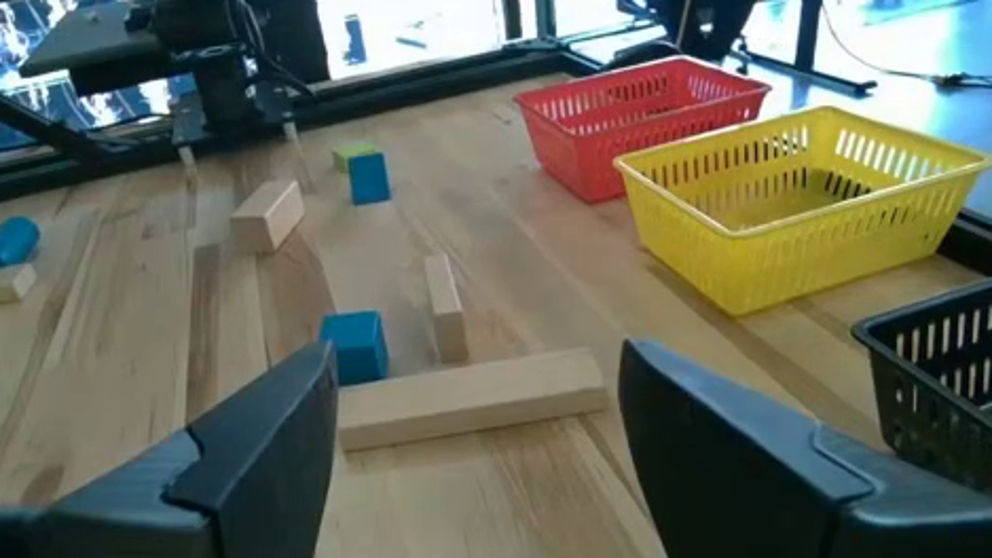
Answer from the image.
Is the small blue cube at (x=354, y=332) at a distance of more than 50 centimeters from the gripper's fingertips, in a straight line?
no
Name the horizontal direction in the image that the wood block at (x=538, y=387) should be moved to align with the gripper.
left
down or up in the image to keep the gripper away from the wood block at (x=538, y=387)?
up
